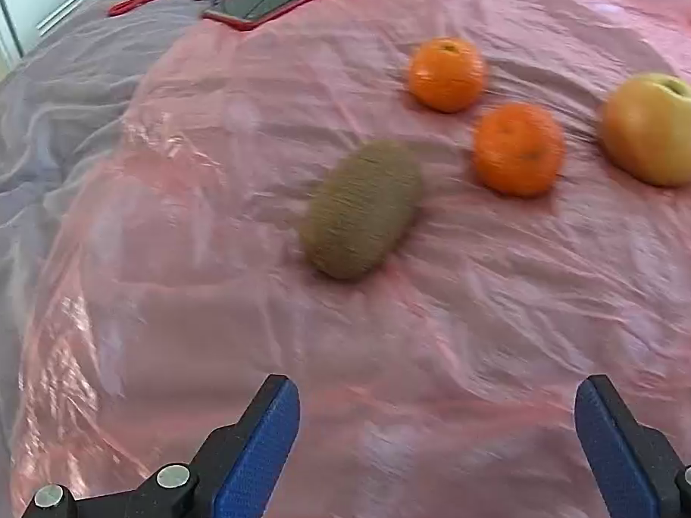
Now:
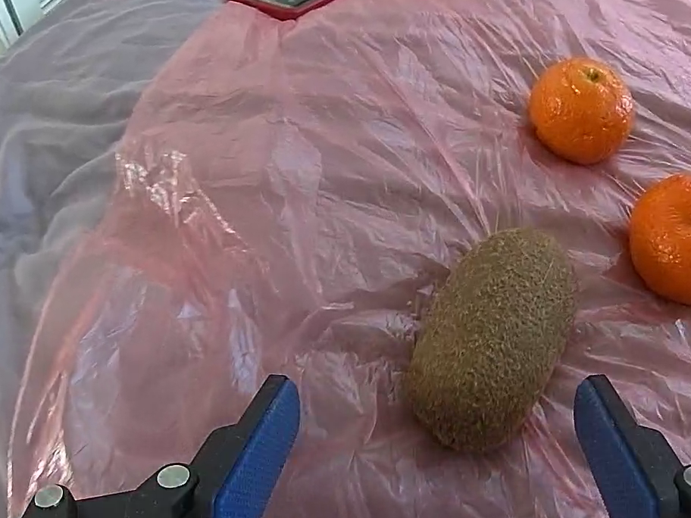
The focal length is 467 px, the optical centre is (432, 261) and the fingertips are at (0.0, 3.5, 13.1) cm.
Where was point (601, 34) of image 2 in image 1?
[477, 23]
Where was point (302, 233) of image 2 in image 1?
[243, 153]
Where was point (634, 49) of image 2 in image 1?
[502, 31]
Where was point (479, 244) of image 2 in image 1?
[354, 154]
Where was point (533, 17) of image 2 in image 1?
[424, 16]
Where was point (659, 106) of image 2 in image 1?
[517, 69]
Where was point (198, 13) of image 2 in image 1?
[179, 27]
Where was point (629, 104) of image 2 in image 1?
[482, 67]
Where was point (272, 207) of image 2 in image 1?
[225, 139]
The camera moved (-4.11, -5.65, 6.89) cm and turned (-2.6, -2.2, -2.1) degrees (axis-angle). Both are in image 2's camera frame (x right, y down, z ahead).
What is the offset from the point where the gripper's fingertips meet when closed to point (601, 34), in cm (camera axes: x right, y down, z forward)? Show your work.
Match in image 1: (477, 23)
Lens distortion: too large to triangulate
Estimated depth ≈ 21.7 cm
Right of the camera ≈ 9.1 cm
Down from the camera ≈ -12.2 cm
Offset = (right, down, depth) - fingertips = (9.1, -12.2, 21.7) - (0.0, 3.5, 13.1) = (9.1, -15.7, 8.6) cm
If I closed now, would that point be between the fingertips? no
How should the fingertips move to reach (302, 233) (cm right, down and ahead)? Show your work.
Match in image 1: (243, 153)
Lens distortion: too large to triangulate
Estimated depth ≈ 14.4 cm
Right of the camera = (x - centre x) · depth / focal length = (302 - 432) · 14.4 / 467 = -4.0 cm
Down from the camera = (y - centre y) · depth / focal length = (233 - 261) · 14.4 / 467 = -0.9 cm
Offset = (right, down, depth) - fingertips = (-4.0, -0.9, 14.4) - (0.0, 3.5, 13.1) = (-4.0, -4.4, 1.3) cm
If I closed now, would that point be between the fingertips? no
